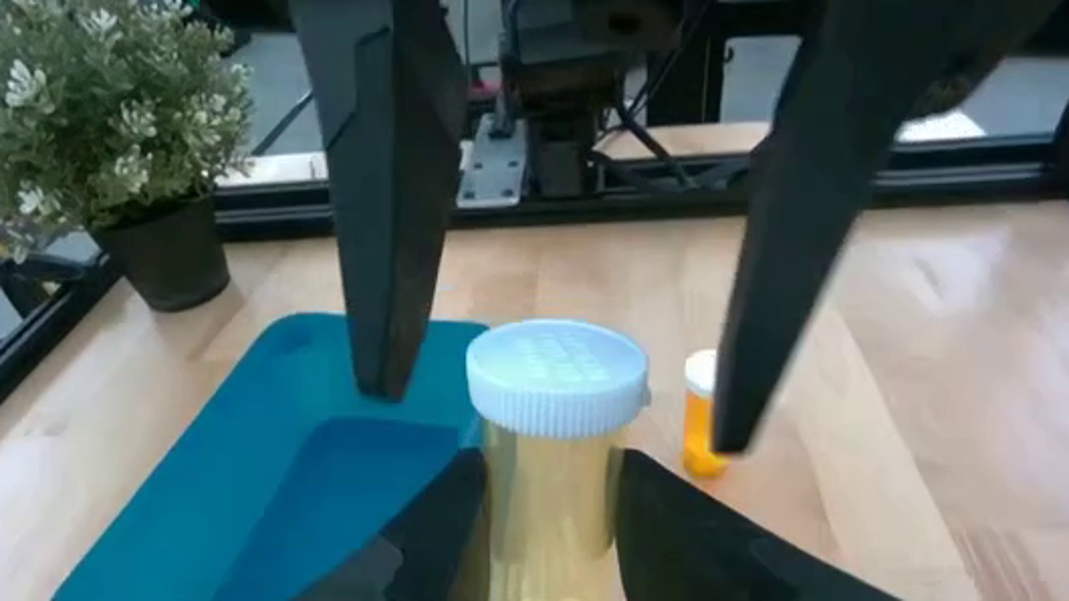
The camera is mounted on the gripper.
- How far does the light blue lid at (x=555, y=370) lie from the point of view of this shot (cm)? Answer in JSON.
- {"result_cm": 8.8}
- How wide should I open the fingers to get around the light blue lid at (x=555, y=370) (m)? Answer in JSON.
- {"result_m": 0.024}
